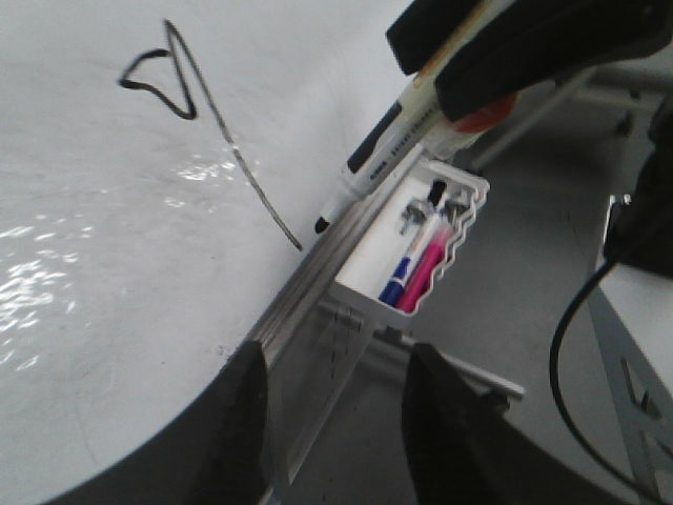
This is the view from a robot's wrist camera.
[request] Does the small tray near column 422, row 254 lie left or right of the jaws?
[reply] Right.
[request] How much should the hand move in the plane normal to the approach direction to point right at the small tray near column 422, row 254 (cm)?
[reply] 8.8cm right, 12.4cm down.
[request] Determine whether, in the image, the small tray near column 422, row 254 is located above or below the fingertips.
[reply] Above.
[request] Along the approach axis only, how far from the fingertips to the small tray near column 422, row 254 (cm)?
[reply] 36.3cm.
